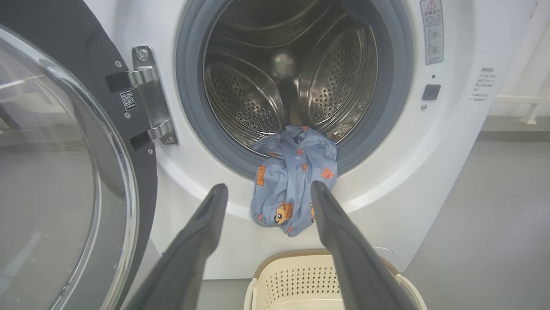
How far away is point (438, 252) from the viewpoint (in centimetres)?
60.2

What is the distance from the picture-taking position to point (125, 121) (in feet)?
0.81

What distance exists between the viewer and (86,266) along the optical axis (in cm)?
20.1

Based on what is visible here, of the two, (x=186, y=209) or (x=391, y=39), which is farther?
(x=186, y=209)

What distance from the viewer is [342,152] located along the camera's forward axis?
0.38 m

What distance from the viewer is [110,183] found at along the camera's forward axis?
0.19 meters

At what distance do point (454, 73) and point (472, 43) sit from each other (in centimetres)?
4.2

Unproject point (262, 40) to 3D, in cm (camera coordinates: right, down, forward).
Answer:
(-4.1, -35.2, 58.0)

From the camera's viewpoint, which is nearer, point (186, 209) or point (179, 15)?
point (179, 15)

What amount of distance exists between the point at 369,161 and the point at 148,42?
38.4 cm

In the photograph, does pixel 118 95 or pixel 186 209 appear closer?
pixel 118 95

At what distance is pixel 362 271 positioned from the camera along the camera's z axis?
2.43 inches

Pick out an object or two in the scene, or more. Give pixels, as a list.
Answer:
- glass bowl (47, 172)

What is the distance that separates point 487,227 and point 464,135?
59.1 cm

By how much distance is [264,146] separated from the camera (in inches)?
17.37

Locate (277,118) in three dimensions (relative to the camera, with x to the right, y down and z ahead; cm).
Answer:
(0.3, -15.2, 68.3)

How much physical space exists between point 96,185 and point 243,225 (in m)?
0.26

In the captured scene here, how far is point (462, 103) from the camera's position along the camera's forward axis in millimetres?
297
